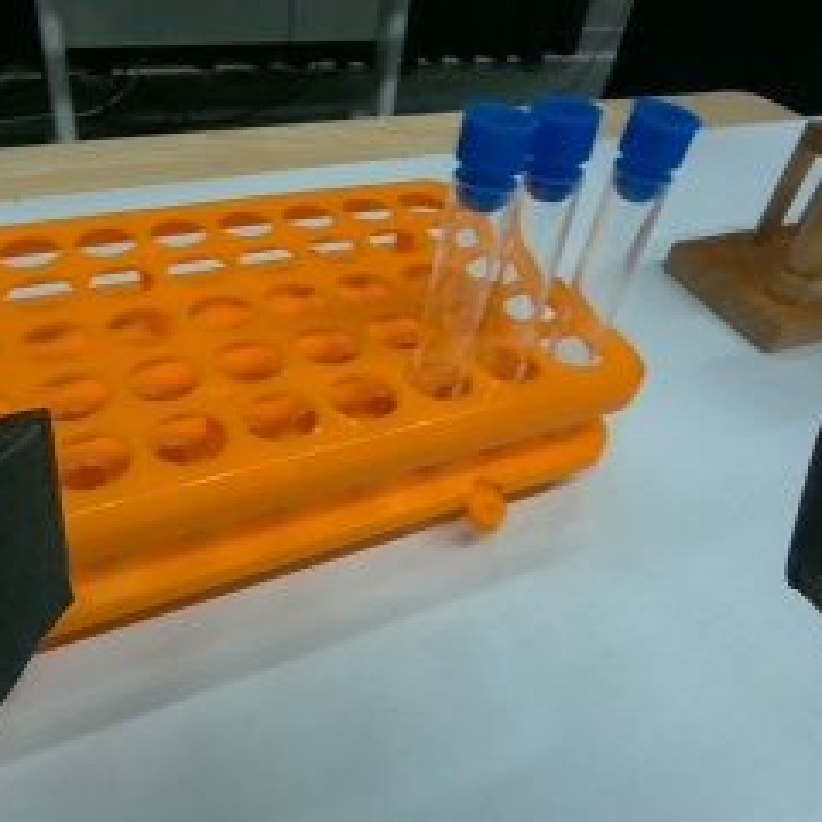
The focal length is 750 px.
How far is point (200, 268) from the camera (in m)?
0.23
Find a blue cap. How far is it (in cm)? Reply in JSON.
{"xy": [662, 128], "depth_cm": 16.6}
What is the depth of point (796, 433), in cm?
27.6
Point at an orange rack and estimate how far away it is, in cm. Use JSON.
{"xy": [203, 327], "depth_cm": 20.3}
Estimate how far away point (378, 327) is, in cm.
21.6
